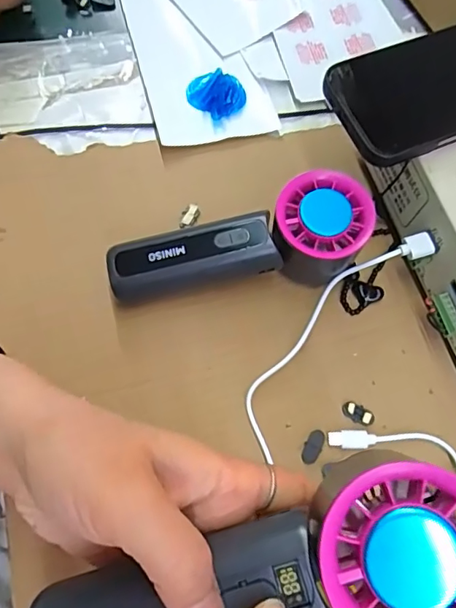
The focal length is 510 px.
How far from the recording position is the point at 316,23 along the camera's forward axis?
0.410 meters

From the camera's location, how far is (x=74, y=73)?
1.271ft

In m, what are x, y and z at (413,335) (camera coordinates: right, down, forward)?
(0.109, 0.018, 0.297)

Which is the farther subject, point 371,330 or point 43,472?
point 371,330

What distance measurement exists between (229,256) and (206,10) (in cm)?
23.6

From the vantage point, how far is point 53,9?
1.358ft

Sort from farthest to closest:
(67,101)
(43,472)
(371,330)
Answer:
(67,101) → (371,330) → (43,472)

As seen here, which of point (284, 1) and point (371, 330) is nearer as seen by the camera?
point (371, 330)

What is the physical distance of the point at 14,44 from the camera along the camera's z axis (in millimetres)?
393

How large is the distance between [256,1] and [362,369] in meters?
0.319

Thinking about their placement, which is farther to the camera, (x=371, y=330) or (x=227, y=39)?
(x=227, y=39)

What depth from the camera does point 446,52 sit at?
0.308 metres

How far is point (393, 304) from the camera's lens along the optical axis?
0.296 m

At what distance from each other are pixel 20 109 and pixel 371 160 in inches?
9.96

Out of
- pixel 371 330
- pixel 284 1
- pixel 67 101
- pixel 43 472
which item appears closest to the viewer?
pixel 43 472

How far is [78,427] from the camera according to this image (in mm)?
184

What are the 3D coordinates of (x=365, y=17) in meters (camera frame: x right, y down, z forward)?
(0.116, -0.241, 0.421)

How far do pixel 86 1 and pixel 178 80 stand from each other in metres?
0.106

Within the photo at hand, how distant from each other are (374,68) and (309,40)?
0.124 metres

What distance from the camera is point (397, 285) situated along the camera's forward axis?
0.295 metres

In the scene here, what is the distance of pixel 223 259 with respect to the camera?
0.329 metres

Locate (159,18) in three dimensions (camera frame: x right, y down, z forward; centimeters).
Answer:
(-5.4, -22.6, 40.0)

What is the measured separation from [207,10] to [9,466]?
1.265 feet
